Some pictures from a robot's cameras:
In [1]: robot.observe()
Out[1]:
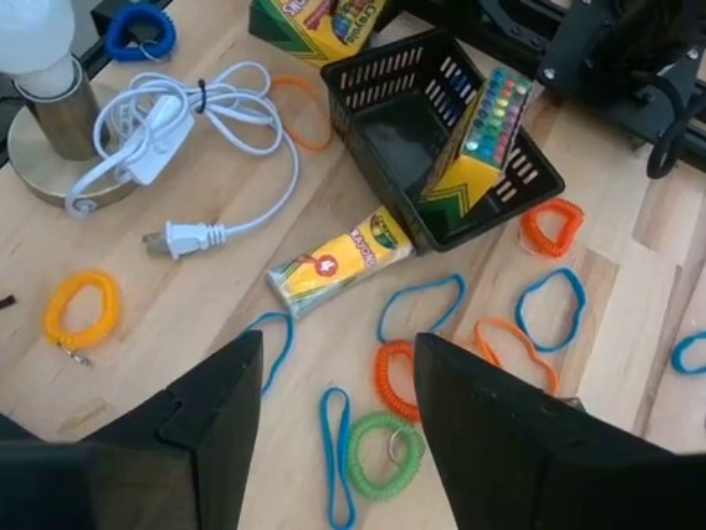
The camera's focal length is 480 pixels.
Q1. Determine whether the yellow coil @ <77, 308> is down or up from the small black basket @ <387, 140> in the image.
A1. down

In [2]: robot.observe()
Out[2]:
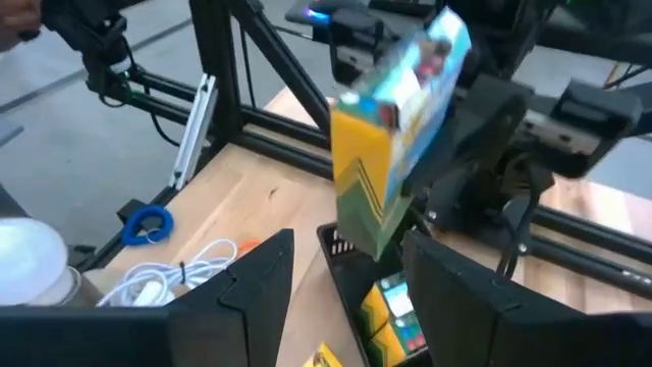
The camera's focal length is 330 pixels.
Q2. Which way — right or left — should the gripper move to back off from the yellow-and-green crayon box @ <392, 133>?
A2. left

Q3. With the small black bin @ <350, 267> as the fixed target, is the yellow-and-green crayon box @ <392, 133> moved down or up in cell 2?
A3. down

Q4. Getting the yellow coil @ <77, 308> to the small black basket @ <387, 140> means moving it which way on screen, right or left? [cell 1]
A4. right

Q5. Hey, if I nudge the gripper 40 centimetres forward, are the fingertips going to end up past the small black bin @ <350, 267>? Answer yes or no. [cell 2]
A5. Yes

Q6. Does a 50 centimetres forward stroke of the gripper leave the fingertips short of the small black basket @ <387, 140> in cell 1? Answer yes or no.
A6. No

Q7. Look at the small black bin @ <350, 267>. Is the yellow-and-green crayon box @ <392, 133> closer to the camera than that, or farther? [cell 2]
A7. closer

